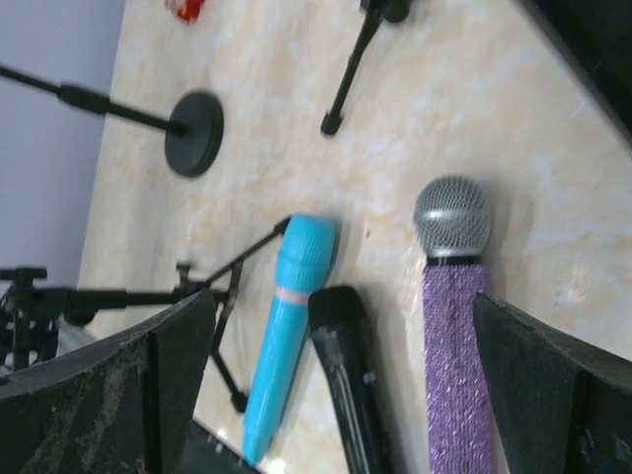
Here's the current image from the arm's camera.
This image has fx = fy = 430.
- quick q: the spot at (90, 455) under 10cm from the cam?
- yes
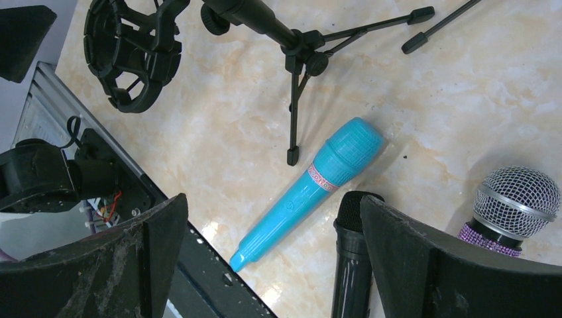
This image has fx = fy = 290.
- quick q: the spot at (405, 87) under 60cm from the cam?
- yes
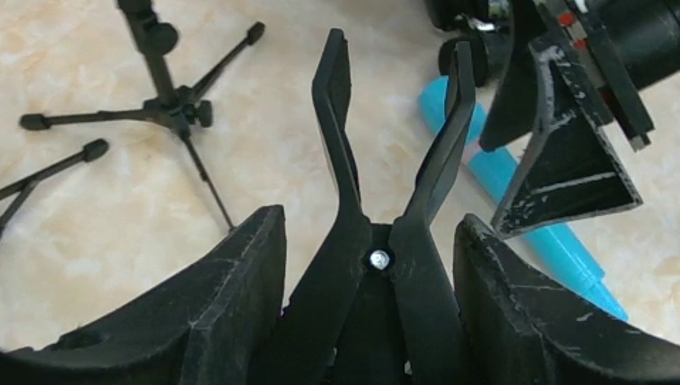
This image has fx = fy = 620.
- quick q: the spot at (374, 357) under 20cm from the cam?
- yes
